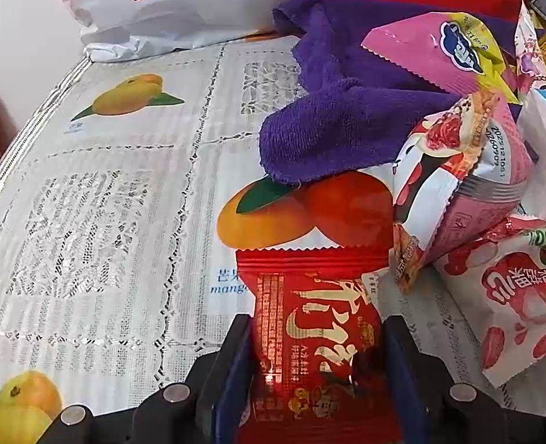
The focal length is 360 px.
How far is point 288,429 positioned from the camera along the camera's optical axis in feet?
0.299

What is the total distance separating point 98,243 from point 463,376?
0.168 m

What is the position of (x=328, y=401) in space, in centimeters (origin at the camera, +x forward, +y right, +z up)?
(9.2, 1.5, -5.1)

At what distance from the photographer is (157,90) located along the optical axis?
0.832 feet

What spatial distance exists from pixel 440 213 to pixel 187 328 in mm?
100

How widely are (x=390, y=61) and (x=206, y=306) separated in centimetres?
16.2

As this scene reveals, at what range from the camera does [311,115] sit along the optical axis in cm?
16.3

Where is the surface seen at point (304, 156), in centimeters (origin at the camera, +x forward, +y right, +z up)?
(16.8, 1.5, 3.1)

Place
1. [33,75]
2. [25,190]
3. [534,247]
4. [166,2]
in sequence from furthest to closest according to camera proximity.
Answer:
1. [33,75]
2. [166,2]
3. [25,190]
4. [534,247]

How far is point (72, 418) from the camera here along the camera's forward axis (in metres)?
0.066

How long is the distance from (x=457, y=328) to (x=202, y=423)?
0.100 m

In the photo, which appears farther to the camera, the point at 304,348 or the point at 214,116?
the point at 214,116

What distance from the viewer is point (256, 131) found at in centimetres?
20.5

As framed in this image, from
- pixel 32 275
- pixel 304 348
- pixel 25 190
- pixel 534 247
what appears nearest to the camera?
pixel 304 348

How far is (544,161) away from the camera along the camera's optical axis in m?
0.129

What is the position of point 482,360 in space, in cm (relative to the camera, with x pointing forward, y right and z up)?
(10.0, 7.1, -4.7)

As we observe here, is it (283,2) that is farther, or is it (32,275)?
(283,2)

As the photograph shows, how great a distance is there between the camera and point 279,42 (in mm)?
300

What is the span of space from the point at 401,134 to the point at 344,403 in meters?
0.130

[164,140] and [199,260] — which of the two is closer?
[199,260]

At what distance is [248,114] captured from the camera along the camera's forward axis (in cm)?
21.8

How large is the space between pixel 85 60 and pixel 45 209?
250 millimetres

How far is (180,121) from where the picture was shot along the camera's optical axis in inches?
8.71
